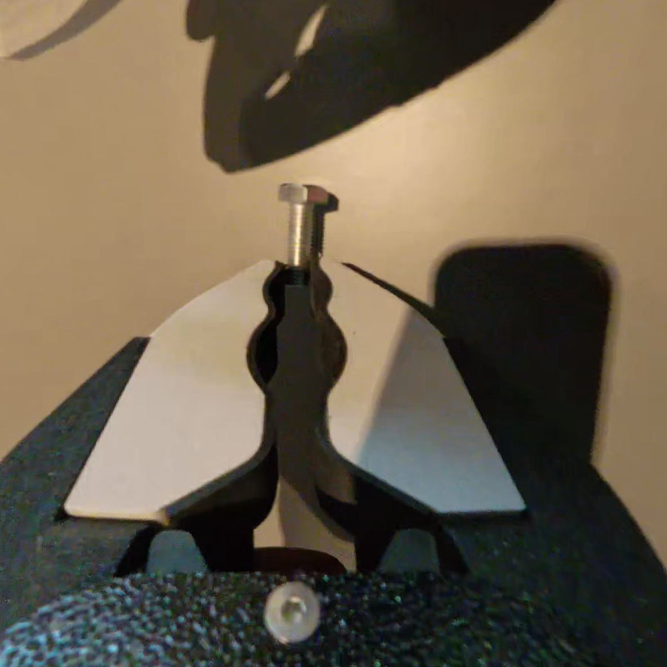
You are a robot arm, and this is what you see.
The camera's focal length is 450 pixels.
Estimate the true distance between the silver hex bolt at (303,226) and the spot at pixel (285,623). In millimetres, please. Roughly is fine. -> 102
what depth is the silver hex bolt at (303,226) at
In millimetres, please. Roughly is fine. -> 132
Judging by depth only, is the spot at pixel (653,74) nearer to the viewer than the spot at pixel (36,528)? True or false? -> false
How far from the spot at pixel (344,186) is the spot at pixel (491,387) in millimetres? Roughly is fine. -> 80
